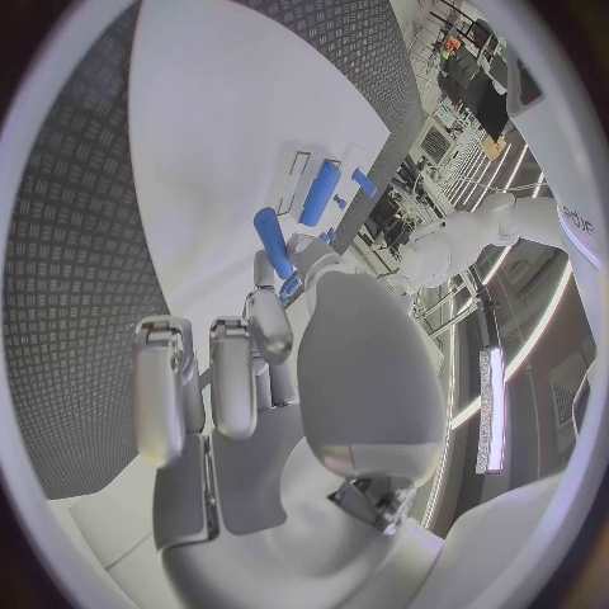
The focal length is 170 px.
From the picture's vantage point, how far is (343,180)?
243mm

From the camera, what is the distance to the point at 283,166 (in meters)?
0.132

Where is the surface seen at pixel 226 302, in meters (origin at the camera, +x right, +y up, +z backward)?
(-0.100, 0.002, -0.223)

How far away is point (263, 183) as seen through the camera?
12.9 centimetres

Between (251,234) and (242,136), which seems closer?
(242,136)

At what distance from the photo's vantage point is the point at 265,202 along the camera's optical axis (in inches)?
5.84

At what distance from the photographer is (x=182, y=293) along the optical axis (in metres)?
0.141

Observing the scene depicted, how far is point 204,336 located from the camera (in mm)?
235

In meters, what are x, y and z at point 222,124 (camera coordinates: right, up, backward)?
(-0.043, 0.082, -0.071)

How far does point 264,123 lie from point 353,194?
0.279 m

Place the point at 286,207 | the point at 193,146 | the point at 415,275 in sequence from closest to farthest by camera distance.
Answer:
the point at 193,146, the point at 286,207, the point at 415,275

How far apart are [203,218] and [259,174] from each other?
51mm

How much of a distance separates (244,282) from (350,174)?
0.723ft

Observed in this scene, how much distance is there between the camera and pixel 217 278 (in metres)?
0.171

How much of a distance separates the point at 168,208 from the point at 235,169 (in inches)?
1.95

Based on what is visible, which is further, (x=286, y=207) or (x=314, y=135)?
(x=286, y=207)

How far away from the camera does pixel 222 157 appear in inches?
3.42

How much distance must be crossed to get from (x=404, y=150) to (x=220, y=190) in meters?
0.580

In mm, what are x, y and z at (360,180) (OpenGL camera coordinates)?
(98, 157, -235)

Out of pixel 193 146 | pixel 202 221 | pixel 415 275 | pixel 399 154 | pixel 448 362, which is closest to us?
pixel 193 146

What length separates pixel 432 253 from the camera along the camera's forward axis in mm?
279

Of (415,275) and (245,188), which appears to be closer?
(245,188)

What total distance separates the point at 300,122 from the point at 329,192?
68 mm
